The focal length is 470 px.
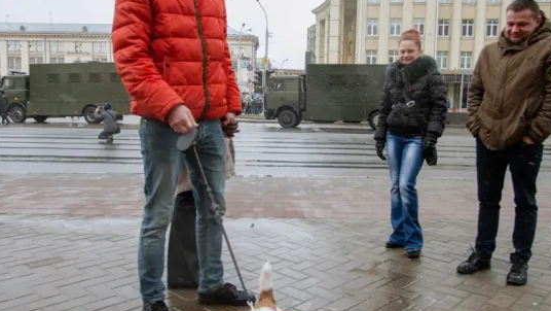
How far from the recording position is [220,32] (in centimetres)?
307

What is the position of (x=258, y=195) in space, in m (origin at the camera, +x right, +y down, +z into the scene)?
(-0.25, 0.58, 6.93)

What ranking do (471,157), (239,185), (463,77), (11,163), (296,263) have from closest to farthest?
1. (296,263)
2. (239,185)
3. (11,163)
4. (471,157)
5. (463,77)

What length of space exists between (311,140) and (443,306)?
1399 cm

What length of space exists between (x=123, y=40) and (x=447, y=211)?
485cm

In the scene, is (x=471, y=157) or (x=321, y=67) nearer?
(x=471, y=157)

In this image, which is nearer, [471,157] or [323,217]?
[323,217]

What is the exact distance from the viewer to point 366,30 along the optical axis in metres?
48.6

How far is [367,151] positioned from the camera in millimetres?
13864

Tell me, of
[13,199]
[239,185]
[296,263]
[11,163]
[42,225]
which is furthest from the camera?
[11,163]

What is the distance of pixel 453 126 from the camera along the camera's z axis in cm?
3044

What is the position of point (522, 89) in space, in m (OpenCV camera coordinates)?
(1.89, -0.51, 3.64)

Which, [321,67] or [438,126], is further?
[321,67]

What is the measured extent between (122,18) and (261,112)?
42.2m

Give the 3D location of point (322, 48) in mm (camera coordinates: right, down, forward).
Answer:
(6798, -15505, 68953)

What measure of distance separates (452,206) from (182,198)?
436 centimetres

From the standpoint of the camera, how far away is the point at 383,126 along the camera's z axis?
469 cm

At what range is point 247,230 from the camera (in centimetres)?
499

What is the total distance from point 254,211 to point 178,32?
3387mm

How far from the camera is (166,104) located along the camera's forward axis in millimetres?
2566

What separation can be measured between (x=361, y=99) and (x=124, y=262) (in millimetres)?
22137

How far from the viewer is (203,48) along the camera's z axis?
9.52 feet

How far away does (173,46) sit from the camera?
2.78m
